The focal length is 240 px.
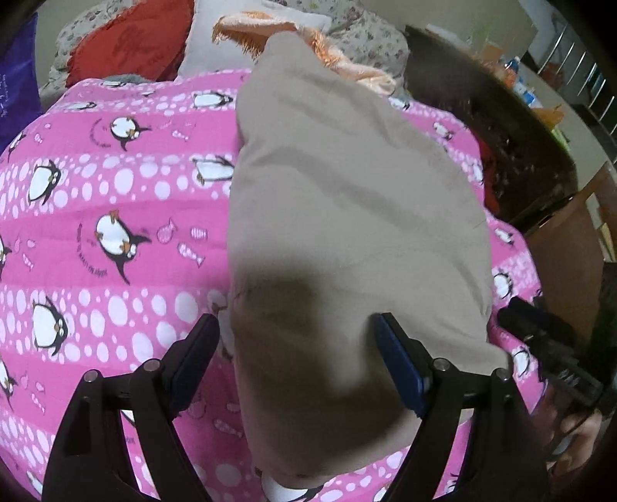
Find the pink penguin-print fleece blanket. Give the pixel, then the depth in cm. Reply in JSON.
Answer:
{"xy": [115, 201], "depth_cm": 14.7}

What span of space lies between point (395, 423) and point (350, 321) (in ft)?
0.211

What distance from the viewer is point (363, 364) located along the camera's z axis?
106 mm

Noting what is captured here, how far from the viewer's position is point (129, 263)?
15.5 centimetres

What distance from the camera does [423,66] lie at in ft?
2.243

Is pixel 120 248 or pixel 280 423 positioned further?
pixel 120 248

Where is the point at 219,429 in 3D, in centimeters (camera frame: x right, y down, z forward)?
(-5.4, 12.5, 12.7)

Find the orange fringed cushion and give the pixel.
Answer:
[262, 30]

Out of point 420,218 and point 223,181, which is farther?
point 223,181

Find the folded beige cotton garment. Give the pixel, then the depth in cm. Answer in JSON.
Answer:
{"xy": [347, 216], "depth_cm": 13.4}

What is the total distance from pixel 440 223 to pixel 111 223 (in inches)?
9.91

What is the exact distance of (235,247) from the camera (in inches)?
5.39

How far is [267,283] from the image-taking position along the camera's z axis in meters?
0.124

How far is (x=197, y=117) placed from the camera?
0.706 feet

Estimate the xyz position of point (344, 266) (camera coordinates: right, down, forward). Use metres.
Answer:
(0.025, 0.007, 0.124)

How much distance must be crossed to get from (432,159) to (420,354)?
15.5 cm

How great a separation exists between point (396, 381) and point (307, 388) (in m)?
0.046

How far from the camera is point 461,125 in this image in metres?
0.404

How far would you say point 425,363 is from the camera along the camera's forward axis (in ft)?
0.231
